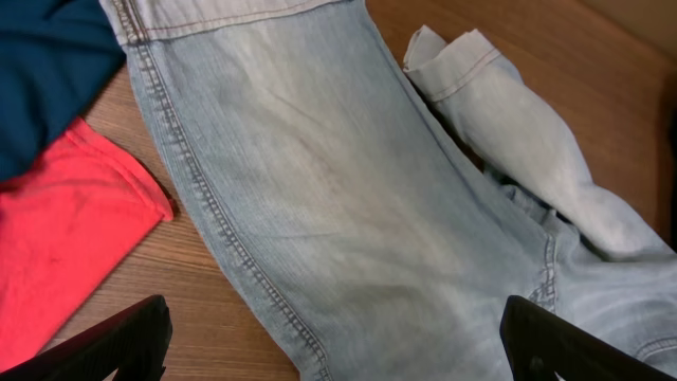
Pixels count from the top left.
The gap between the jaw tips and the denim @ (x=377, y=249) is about 19.8 cm.
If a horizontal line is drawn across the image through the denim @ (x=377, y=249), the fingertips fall below it.
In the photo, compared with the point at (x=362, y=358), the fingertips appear higher.
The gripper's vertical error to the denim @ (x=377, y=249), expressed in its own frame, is 9.9 cm down.
